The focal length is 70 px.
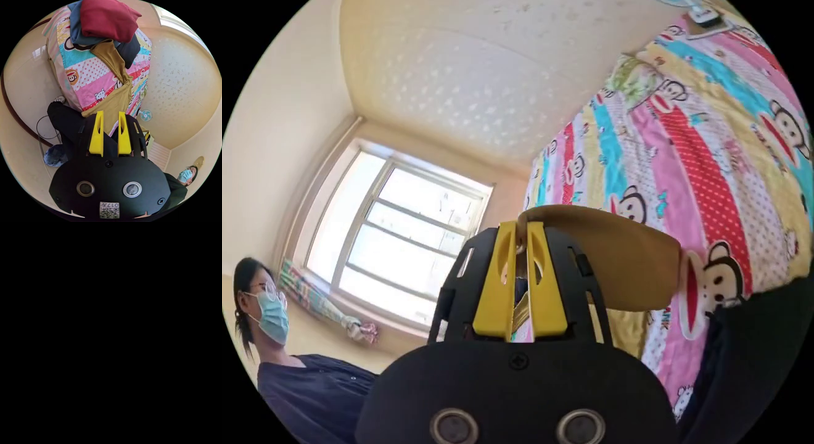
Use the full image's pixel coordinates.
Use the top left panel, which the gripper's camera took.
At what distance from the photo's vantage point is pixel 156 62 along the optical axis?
92.4 cm

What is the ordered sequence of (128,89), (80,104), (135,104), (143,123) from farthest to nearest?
(143,123), (135,104), (128,89), (80,104)

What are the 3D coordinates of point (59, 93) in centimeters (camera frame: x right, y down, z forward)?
(-62.6, -23.3, 60.8)

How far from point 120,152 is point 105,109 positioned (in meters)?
0.41

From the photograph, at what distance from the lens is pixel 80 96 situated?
0.29 metres

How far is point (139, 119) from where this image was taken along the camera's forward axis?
7.629 feet

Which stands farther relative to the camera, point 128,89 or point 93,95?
point 128,89

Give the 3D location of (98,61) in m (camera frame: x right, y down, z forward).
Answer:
(-0.065, -0.247, 0.254)

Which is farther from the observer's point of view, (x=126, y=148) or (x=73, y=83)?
(x=73, y=83)

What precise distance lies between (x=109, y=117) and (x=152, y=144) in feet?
8.96

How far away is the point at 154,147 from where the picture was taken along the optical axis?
2.31m

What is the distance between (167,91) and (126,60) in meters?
1.44

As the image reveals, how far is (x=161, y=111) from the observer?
5.074 ft

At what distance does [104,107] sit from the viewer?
0.44 metres

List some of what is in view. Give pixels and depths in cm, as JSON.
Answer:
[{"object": "quilt", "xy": [92, 76], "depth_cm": 27.6}]

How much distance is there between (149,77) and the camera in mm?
1251

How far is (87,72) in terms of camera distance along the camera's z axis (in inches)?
9.73

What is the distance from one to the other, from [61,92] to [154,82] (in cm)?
178.4
